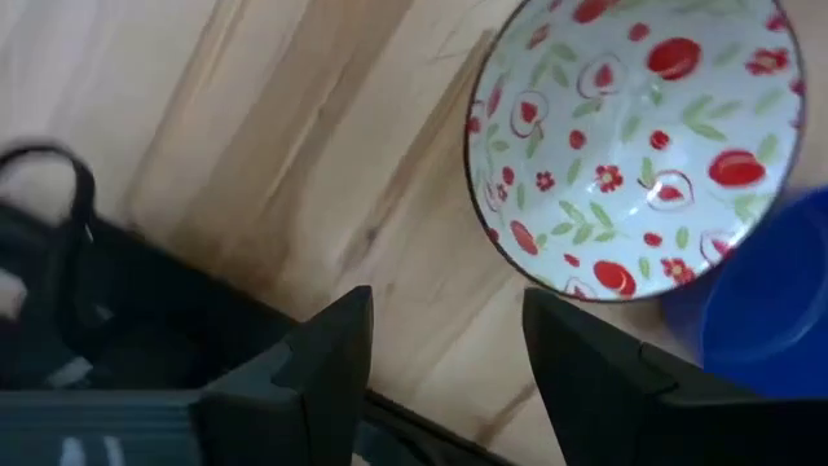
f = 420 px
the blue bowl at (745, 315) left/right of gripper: Right
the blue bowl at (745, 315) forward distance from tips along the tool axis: 97 millimeters
